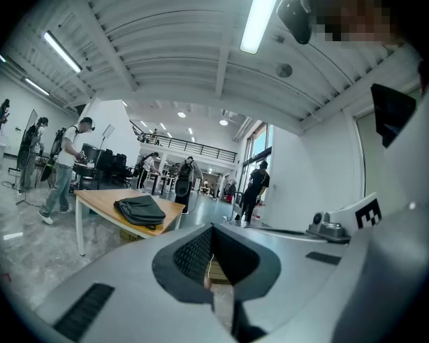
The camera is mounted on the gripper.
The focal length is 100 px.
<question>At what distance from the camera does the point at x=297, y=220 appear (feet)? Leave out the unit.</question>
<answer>5.3</answer>
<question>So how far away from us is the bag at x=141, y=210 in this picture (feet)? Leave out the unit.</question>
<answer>2.4</answer>
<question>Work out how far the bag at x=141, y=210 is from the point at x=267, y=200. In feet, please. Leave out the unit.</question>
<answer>10.2</answer>
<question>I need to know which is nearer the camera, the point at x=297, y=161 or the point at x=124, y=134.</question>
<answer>point at x=297, y=161</answer>
